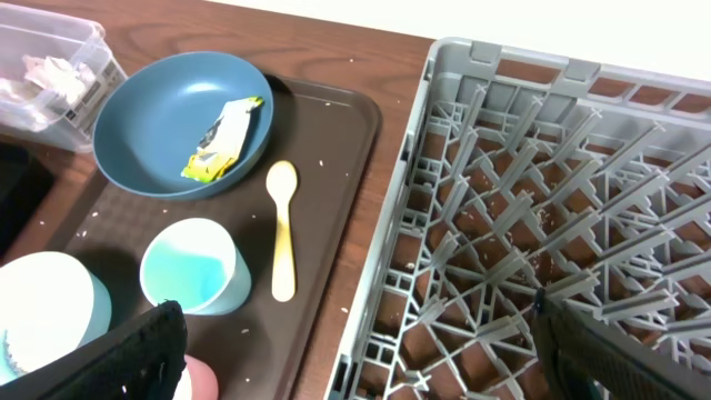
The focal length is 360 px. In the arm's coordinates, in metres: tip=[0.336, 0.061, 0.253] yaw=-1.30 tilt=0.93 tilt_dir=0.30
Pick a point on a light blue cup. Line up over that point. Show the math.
Light blue cup: pixel (193, 267)
Spot straight below the gripper: (365, 375)
Gap right in the image ≈ -0.154 m
Gap up in the image ≈ 0.086 m
Image right, in the arm's axes = (cos(yaw), sin(yaw)) = (cos(-1.30), sin(-1.30)) = (0.267, -0.964)
Image up, in the arm's axes = (-sin(yaw), cos(yaw)) = (0.964, 0.267)
Move = gap right * image right + gap up * image up = -0.154 * (0.267, -0.964) + 0.086 * (0.964, 0.267) = (0.042, 0.171) m
New position = tip + move = (0.336, 0.061) + (0.042, 0.171) = (0.378, 0.232) m
Length of the move = sqrt(0.042^2 + 0.171^2) = 0.176 m
Lined up before moving (within 0.02 m)? 0.176 >= 0.02, so no
